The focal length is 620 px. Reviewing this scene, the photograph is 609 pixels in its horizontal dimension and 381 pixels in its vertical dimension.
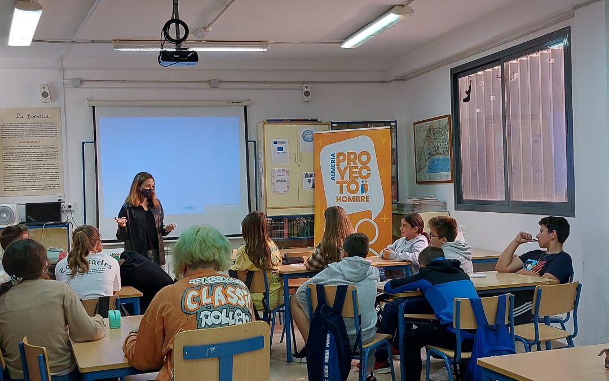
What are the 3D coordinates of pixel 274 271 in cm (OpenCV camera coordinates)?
(-25, 68, 519)

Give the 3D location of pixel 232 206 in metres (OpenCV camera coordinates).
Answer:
(-0.95, 0.22, 8.15)

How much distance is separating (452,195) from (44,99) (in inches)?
198

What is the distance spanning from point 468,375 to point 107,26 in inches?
187

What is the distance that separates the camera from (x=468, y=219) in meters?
6.98

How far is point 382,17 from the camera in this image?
593 centimetres

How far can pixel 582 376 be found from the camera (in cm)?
218

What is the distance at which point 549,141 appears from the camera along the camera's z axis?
18.9 feet

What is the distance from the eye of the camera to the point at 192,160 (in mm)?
7996

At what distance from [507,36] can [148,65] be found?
4.33 meters

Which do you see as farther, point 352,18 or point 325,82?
point 325,82

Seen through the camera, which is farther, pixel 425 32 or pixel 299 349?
pixel 425 32

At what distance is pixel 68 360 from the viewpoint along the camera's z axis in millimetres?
2908

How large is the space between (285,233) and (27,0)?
4191 millimetres

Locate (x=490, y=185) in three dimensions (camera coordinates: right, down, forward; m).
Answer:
(2.02, -0.05, 6.71)

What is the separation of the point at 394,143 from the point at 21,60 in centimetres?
480

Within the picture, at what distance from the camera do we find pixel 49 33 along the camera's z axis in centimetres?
639

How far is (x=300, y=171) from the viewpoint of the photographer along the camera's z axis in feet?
26.3

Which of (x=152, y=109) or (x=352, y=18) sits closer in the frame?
(x=352, y=18)

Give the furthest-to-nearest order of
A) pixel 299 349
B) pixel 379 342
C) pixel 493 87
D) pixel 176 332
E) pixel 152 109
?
pixel 152 109, pixel 493 87, pixel 299 349, pixel 379 342, pixel 176 332

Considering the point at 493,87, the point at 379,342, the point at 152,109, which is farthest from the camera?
the point at 152,109

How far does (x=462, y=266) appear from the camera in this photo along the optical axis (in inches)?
183

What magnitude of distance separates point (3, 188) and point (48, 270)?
3405 mm
